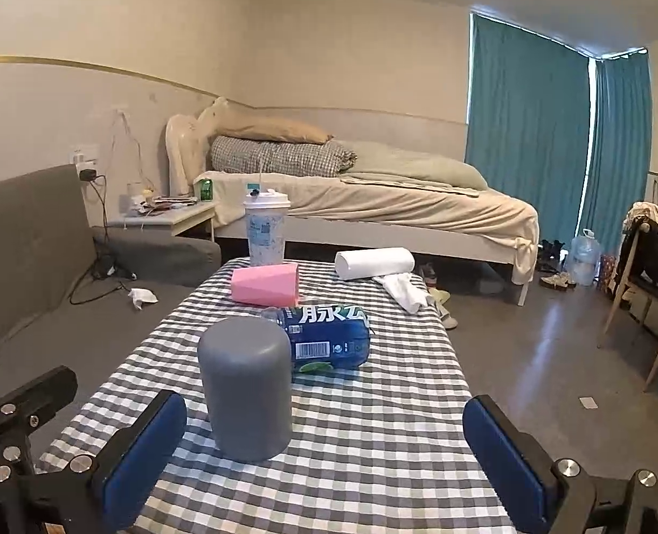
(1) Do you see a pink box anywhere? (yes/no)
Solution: yes
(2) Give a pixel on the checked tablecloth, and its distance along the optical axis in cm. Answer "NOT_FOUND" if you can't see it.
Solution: x=354, y=475, 21.8 cm
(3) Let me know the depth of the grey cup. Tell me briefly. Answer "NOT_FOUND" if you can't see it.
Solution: Its depth is about 20.3 cm.
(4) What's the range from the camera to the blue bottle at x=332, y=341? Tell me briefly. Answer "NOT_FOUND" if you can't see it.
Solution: 32.3 cm, roughly.
